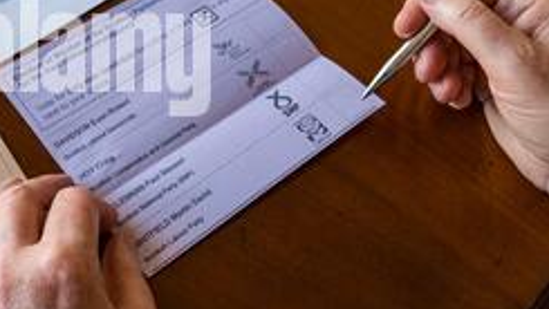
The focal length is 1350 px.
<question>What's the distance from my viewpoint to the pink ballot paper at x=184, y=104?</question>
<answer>Looks like 67.8 cm.</answer>
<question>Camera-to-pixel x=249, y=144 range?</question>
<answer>Estimated at 66.2 cm.</answer>
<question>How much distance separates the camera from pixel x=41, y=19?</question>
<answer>Pixel x=41, y=19 sits about 70.6 cm away.</answer>
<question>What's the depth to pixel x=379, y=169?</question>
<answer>66.0 cm, roughly.</answer>
